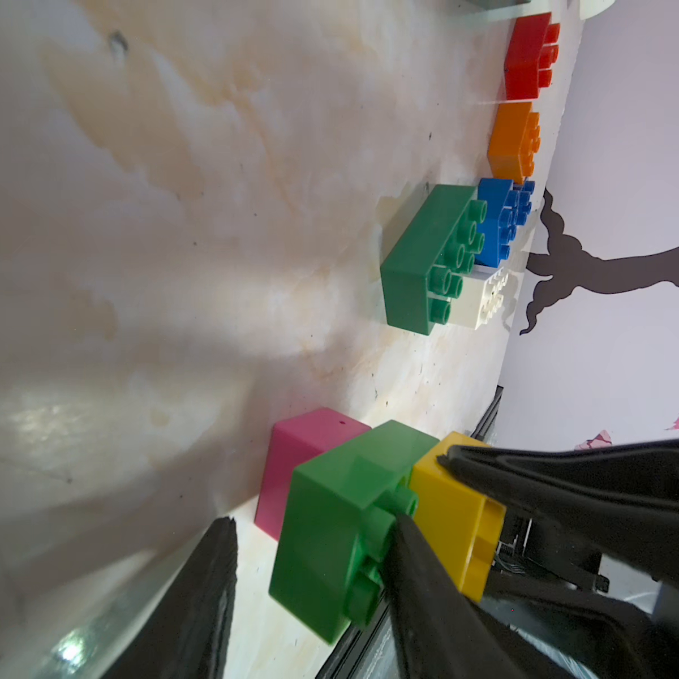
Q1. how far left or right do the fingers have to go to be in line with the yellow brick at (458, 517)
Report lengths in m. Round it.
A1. Should be 0.04 meters right.

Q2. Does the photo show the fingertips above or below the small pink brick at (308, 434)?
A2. In the photo, the fingertips are below the small pink brick at (308, 434).

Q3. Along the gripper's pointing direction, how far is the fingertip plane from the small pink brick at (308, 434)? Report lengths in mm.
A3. 23 millimeters or so.

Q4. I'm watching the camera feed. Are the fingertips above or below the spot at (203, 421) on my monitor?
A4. In the image, the fingertips are below the spot at (203, 421).

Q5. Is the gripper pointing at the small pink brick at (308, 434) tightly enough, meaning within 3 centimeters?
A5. Yes.

